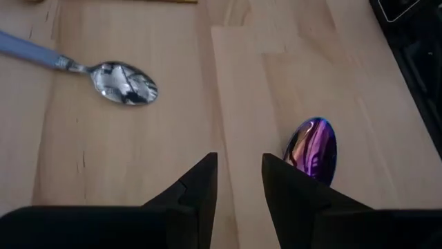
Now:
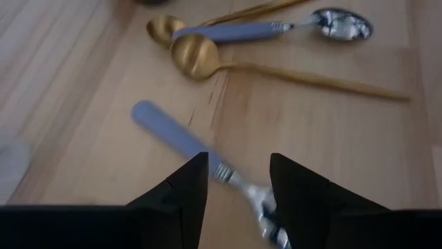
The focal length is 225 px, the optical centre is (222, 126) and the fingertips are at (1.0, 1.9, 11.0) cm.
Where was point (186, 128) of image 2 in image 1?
[28, 40]
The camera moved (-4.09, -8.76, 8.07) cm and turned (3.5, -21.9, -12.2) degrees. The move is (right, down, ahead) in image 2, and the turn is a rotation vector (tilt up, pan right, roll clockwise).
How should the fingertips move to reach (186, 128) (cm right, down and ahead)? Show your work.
Match in image 1: (28, 40)
Lens distortion: small
Without the rotation = (28, 40) rotated by (-3.5, 21.9, 12.2) degrees = (162, 47)
Disparity in y = 47 - 128 = -81 px
Pixels from centre = 47 - 126 = -79 px
Depth = (focal length * move down - pixels from centre * move ahead) / disparity = (225 * (-8.76) - (-79) * 8.07) / (-81) = (-1971 - (-637.53)) / (-81) = -1333.47 / (-81) = 16.5 cm
Right of the camera = (x - centre x) * depth / focal length = (186 - 222) * 16.5 / 225 = -2.6 cm
Down from the camera = (y - centre y) * depth / focal length = (128 - 126) * 16.5 / 225 = 0.1 cm
From the fingertips = (right, down, depth) - fingertips = (-2.6, 0.1, 16.5) - (1.0, 1.9, 11.0) = (-3.6, -1.8, 5.5) cm
Between the fingers? no
